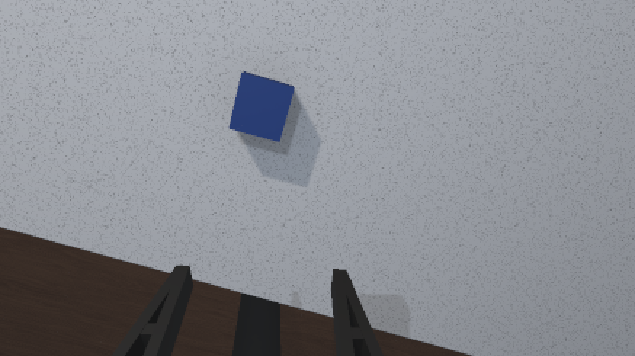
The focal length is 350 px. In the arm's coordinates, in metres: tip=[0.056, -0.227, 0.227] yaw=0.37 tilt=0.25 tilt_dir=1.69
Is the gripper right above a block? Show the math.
Block: at (260, 106)
Going straight down, the gripper lands at: (270, 149)
Error right in the picture ≈ -0.007 m
Error up in the picture ≈ 0.036 m
Picture right, in the arm's axes = (cos(yaw), sin(yaw)) = (cos(0.37), sin(0.37)) = (0.932, 0.362)
Picture up, in the arm's axes = (-sin(yaw), cos(yaw)) = (-0.362, 0.932)
Move = error right × picture right + error up × picture up = -0.007 × (0.932, 0.362) + 0.036 × (-0.362, 0.932) = (-0.020, 0.031) m
Goal = tip + move = (0.056, -0.227) + (-0.020, 0.031) = (0.036, -0.196) m
Distance to move = √((-0.020)² + 0.031²) = 0.037 m
Lined up (within 0.02 m)? 0.037 ≥ 0.02, so no
